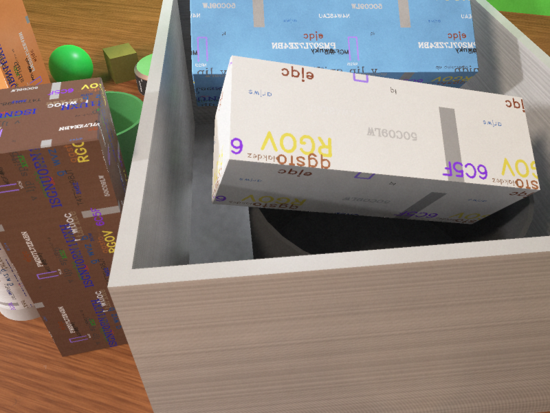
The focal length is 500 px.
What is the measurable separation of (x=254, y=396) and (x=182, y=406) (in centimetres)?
4.3

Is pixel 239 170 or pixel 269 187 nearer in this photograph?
pixel 239 170

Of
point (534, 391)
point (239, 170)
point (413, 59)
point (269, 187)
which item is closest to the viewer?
point (239, 170)

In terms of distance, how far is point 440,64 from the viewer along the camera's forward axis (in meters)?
0.374

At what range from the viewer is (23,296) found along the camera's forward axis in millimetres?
394

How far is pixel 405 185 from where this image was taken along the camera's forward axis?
30.0 centimetres

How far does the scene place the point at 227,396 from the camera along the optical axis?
29.4 centimetres

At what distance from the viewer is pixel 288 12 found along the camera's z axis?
36.9cm

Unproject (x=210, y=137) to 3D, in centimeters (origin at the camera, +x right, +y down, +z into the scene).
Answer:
(-7.8, -8.3, 60.1)

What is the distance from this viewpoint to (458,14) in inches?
15.06

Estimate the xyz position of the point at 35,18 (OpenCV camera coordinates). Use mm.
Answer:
(-424, -333, 890)

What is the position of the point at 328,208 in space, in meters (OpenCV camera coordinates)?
(0.036, 0.001, 0.338)

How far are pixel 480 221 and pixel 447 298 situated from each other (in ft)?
0.639

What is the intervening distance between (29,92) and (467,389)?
12.97 inches

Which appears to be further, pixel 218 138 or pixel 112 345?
pixel 112 345

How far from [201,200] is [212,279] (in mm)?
299

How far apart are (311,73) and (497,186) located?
5.14 inches

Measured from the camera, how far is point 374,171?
0.284 m

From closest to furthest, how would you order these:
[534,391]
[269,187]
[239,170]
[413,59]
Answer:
1. [239,170]
2. [269,187]
3. [534,391]
4. [413,59]

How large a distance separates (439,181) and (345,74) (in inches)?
3.32

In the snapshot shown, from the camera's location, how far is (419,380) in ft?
0.995

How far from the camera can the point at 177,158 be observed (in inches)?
16.56
